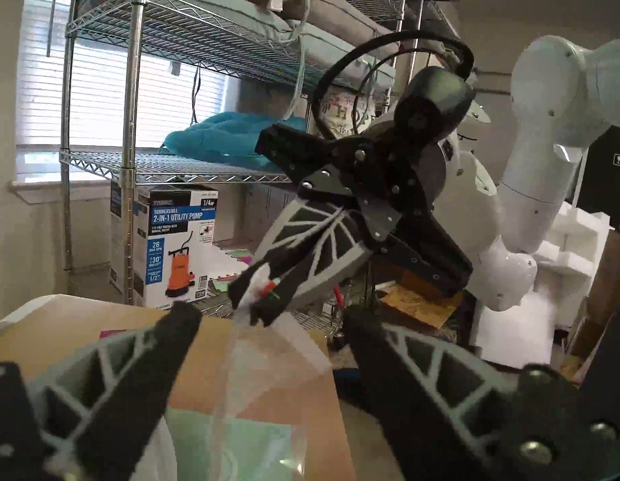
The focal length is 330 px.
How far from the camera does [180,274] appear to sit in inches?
34.46

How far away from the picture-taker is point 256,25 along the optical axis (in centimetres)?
82.3

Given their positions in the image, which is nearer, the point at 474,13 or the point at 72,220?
the point at 72,220

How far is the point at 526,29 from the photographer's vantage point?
3.483m

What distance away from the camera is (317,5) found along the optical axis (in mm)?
961

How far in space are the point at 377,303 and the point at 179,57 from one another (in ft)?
5.555

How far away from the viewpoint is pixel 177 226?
2.712 ft

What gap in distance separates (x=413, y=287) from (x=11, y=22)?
239.5 cm

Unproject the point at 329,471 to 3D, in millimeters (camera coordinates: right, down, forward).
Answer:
(22, 223, 301)

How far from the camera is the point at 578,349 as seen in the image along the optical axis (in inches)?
48.57

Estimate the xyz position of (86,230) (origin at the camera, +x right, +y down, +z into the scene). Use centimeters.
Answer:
(-78.9, -3.4, 104.6)

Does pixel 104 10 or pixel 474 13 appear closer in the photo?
pixel 104 10

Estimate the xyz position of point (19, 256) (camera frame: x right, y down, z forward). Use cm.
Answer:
(-92.4, 5.6, 87.6)

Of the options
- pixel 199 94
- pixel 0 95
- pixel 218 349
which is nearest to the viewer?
pixel 218 349

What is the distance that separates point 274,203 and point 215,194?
636 millimetres

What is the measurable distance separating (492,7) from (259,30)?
4.079 metres

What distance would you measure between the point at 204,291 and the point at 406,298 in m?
1.505

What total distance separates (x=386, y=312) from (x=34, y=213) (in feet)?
6.038

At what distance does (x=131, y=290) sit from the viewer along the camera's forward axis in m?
0.746

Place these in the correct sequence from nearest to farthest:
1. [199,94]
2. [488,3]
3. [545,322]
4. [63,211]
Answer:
1. [63,211]
2. [199,94]
3. [545,322]
4. [488,3]

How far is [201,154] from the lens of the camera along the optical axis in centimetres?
111.7

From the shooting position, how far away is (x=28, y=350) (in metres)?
0.362
